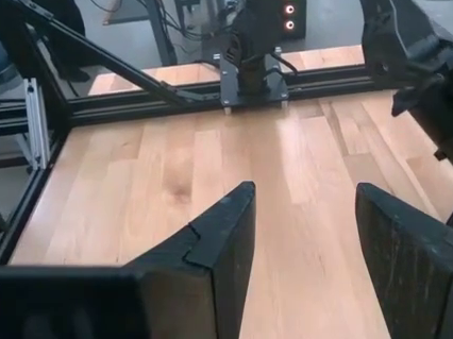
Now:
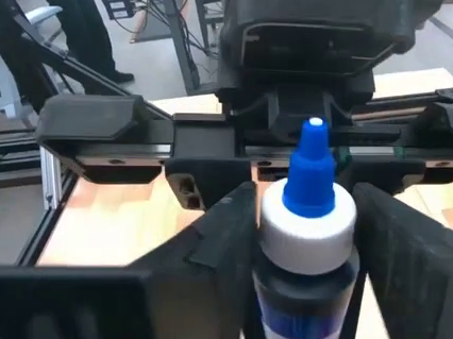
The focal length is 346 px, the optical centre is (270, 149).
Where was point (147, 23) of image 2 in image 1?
[122, 3]
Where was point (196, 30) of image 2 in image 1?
[172, 11]
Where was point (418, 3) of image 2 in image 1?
out of view
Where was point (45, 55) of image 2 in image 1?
[29, 16]
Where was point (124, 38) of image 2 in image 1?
[98, 19]
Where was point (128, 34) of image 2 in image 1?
[102, 13]
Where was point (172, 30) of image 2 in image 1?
[149, 10]
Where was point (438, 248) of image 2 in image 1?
on the gripper
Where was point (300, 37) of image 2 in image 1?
out of view
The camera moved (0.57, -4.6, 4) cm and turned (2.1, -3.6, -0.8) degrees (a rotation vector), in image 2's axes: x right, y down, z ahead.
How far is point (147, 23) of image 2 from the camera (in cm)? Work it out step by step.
Same point in image 1: (122, 3)
Lens distortion: small
With the camera's turn undone = (122, 3) rotated by (-2.1, 3.6, 0.8) degrees = (151, 19)
Disparity in x = 151 - 147 = 4 px, too small to triangulate
Depth ≈ 320.1 cm
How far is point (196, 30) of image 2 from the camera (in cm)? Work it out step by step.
Same point in image 1: (172, 11)
Lens distortion: small
With the camera's turn undone = (172, 11) rotated by (-2.1, 3.6, 0.8) degrees = (198, 26)
Disparity in y = 26 - 30 = -4 px, too small to triangulate
Depth ≈ 283.9 cm
